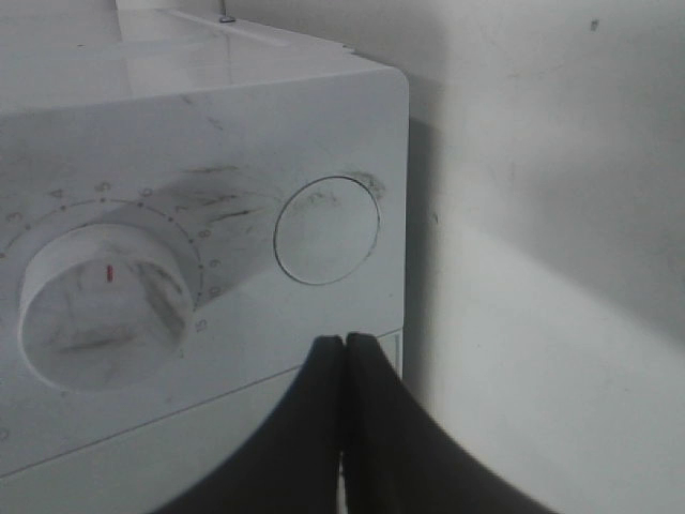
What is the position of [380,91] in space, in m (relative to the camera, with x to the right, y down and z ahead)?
(0.011, -0.042, 0.154)

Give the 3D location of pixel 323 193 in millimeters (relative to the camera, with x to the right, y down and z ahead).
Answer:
(-5, -13, 156)

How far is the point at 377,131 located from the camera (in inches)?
6.22

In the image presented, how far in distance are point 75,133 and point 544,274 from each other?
0.124m

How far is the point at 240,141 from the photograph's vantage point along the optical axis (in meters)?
0.139

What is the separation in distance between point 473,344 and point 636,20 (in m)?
0.113

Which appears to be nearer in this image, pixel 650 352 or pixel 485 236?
pixel 650 352

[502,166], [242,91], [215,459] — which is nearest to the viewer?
[242,91]

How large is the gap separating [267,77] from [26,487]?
12.9cm

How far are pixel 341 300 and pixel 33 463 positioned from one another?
9.7 cm

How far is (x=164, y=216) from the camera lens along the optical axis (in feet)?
0.449

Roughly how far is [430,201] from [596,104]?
0.074 m

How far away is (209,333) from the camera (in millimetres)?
156

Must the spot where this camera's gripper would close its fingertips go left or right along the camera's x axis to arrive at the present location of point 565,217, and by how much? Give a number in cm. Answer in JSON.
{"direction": "right", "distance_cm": 5.8}

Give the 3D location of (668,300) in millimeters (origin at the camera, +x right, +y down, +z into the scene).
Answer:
(72, 14, 119)

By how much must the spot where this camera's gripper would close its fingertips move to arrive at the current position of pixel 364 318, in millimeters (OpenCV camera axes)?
(7, -3, 63)

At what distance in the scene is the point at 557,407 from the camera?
0.157 metres

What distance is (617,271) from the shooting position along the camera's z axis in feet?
0.423

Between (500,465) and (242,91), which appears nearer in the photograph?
(242,91)

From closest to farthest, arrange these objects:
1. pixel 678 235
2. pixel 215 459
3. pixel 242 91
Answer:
pixel 678 235, pixel 242 91, pixel 215 459

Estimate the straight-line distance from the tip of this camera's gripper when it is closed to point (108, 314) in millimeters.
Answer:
55

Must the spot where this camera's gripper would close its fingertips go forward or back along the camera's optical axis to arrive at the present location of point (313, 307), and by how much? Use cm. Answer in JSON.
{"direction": "forward", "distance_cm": 5.0}

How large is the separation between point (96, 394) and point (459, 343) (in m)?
0.120

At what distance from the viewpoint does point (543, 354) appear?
0.517ft

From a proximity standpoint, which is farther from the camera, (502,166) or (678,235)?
(502,166)

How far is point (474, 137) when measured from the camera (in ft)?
0.535

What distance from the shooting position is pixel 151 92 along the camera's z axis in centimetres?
12.9
